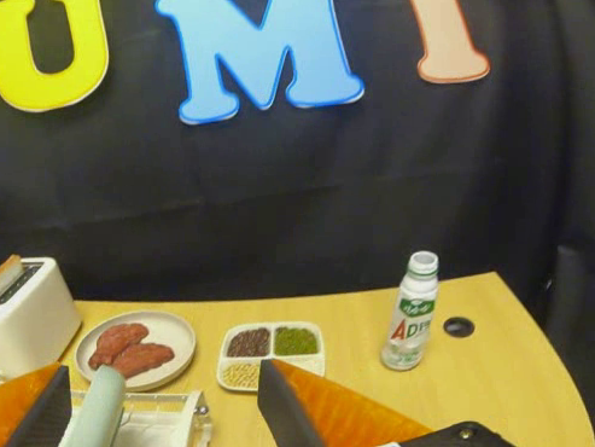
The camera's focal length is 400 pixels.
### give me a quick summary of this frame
A gripper with orange fingers is over a light wooden table holding a toaster, a plate of meat-like pieces, a divided dish, a white rack and a bottle, with a dark cloth and colorful letters behind.

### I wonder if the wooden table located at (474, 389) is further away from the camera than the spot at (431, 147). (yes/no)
No.

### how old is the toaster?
Can't tell its age from a photo.

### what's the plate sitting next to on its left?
It's next to the white toaster.

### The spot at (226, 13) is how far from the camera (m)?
~0.614 meters.

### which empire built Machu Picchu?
The Inca Empire built it in the 15th century.

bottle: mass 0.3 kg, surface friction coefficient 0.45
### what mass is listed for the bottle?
The listed mass is 0.3 kg.

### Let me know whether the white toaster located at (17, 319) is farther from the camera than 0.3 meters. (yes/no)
Yes.

